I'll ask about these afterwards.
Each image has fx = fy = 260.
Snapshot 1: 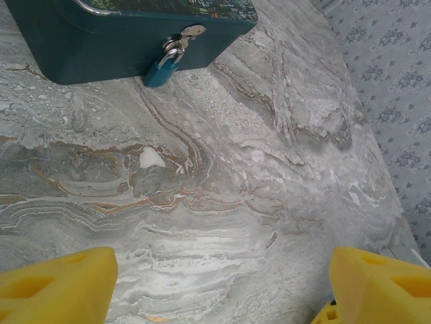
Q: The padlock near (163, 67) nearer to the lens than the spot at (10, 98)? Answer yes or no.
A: no
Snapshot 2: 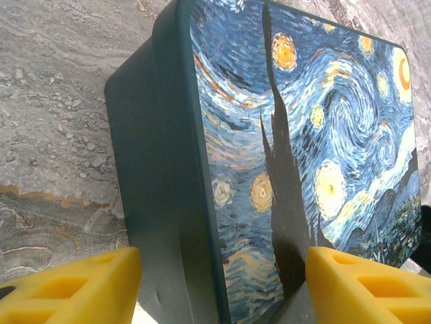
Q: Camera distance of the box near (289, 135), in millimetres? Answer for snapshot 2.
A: around 88 mm
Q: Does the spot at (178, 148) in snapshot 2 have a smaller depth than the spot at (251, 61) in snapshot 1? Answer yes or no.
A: yes
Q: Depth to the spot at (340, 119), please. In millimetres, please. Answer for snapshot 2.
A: around 109 mm
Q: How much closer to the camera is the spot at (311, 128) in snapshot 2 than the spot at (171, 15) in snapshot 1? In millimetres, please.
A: 65 mm
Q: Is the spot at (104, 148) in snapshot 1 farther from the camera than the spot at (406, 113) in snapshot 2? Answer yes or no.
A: yes
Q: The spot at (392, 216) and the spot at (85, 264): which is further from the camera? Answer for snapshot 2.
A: the spot at (392, 216)
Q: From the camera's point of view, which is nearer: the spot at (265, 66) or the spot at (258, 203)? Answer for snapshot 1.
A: the spot at (258, 203)
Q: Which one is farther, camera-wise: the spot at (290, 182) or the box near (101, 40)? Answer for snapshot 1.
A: the spot at (290, 182)
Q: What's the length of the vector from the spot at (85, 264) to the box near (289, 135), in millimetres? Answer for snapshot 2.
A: around 75 mm
